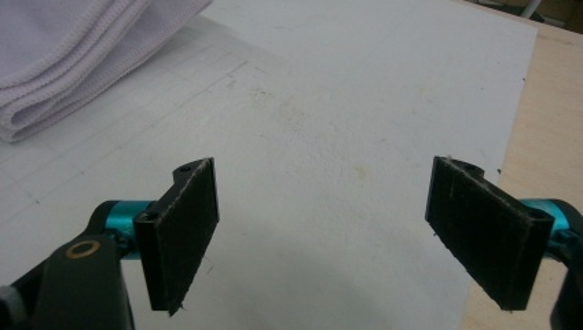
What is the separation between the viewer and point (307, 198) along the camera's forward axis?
0.16m

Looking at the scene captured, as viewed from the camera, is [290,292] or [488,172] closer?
[290,292]

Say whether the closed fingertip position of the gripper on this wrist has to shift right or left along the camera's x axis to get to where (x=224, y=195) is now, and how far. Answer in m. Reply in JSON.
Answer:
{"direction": "left", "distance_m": 0.045}

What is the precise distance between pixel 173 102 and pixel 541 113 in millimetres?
302

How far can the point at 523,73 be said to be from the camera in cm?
26.3

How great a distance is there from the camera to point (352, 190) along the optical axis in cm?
16.9

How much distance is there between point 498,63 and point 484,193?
26.0 centimetres

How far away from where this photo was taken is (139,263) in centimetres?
12.0

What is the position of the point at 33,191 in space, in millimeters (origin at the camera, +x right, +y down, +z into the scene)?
(-134, 14, 155)

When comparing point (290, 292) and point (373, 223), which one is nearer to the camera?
point (290, 292)

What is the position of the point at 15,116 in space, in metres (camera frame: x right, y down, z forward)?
(-0.163, -0.029, 0.176)

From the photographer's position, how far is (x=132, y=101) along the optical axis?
205mm

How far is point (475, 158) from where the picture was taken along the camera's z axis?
19.2cm

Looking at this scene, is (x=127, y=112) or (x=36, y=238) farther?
(x=127, y=112)

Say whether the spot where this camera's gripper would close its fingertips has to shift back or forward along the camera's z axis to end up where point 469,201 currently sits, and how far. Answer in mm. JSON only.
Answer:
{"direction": "back", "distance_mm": 31}

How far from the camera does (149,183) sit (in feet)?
0.53

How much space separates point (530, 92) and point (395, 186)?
20.6 cm

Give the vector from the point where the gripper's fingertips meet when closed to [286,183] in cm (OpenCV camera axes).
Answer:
(-1.1, 0.4, 5.6)

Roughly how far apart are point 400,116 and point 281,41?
0.419ft

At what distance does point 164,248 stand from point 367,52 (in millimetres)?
252

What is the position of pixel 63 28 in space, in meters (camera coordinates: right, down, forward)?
(-0.140, -0.084, 0.183)

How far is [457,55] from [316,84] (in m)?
0.14

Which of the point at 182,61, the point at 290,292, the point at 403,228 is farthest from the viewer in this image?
the point at 182,61

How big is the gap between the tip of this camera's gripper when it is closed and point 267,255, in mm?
51

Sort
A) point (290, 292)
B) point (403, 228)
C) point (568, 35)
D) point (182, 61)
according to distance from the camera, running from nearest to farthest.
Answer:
point (290, 292) → point (403, 228) → point (182, 61) → point (568, 35)

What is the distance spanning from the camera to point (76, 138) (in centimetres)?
18.0

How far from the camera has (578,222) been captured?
0.232 feet
